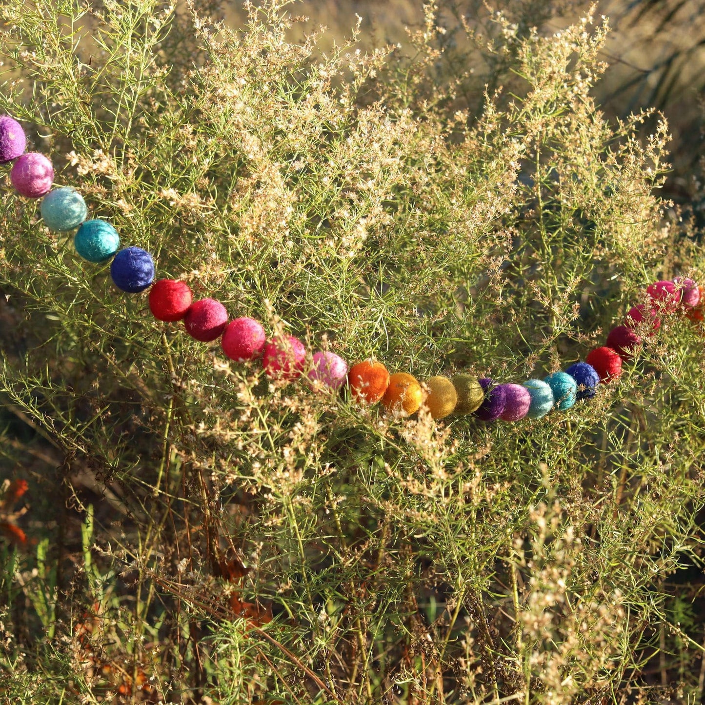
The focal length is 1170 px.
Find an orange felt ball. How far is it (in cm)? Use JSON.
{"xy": [368, 381], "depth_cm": 63.8}
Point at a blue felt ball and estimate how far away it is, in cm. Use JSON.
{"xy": [132, 270], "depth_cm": 65.1}
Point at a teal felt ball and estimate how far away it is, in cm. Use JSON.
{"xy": [63, 209], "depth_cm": 66.2}
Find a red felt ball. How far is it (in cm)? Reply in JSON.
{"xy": [284, 358], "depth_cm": 60.3}
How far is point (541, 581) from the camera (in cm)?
53.5
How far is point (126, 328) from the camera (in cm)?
70.9
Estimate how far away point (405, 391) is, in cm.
64.1
